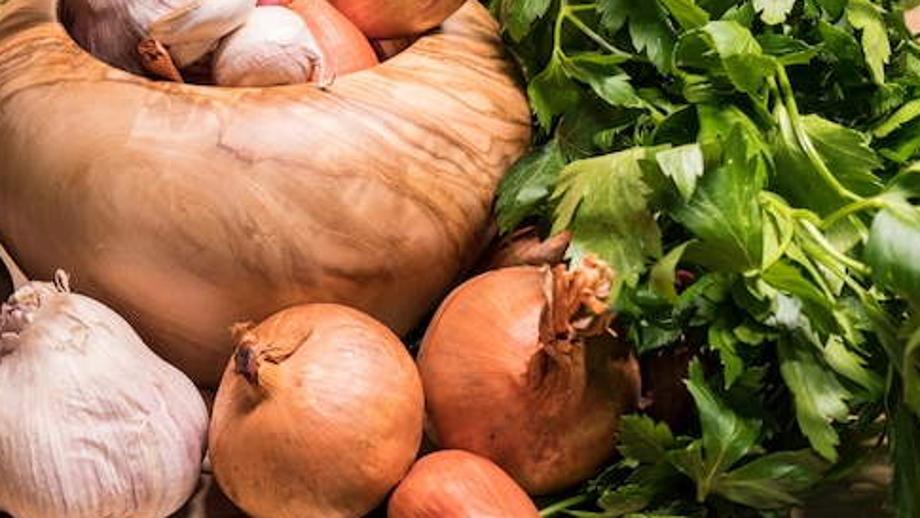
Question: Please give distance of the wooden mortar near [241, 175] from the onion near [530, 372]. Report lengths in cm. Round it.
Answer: 8 cm

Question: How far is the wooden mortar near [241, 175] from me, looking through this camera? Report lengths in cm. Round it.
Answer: 57 cm

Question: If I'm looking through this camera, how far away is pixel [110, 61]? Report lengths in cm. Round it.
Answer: 61 cm

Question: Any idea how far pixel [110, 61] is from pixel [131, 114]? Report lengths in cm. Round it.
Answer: 4 cm

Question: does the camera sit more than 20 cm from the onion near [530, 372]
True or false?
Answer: true

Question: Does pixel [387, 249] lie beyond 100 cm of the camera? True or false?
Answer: false

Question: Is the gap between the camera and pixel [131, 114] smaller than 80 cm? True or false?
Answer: true

